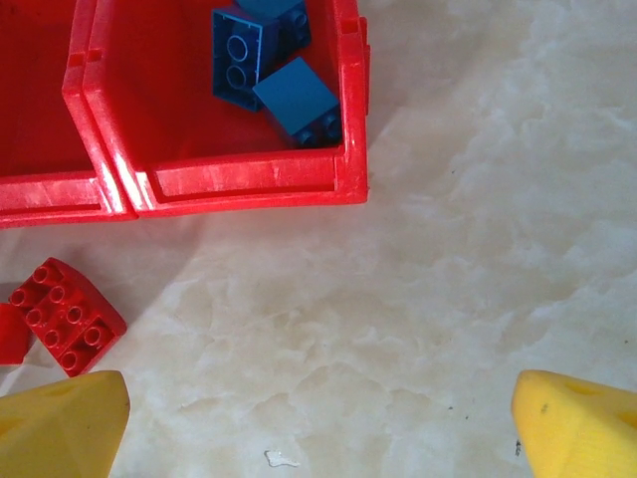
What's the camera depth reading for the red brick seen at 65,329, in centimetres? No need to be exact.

It's roughly 20 cm from the lens.

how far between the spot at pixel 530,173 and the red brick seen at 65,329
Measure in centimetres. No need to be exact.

roughly 26 cm

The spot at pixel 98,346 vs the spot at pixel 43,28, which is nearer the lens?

The spot at pixel 98,346.

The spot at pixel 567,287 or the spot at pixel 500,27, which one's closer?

The spot at pixel 567,287 is in front.

